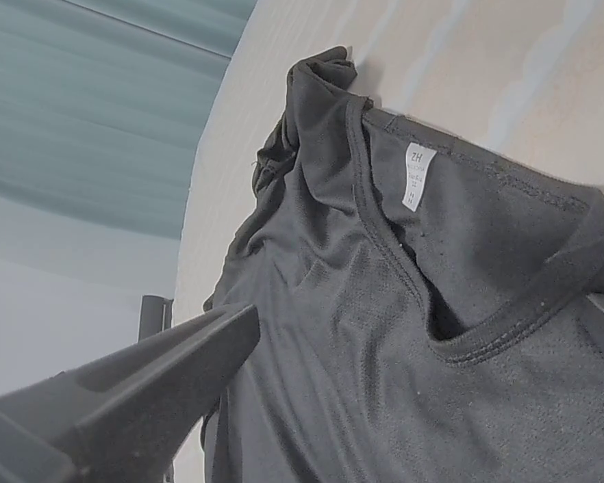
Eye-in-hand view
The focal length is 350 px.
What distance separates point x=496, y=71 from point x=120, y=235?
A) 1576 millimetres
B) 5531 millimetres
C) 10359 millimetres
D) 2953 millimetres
D) 2953 millimetres
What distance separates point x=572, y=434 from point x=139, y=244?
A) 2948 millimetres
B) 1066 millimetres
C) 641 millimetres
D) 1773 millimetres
A) 2948 millimetres
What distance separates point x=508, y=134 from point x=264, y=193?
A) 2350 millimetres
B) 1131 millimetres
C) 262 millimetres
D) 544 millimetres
C) 262 millimetres
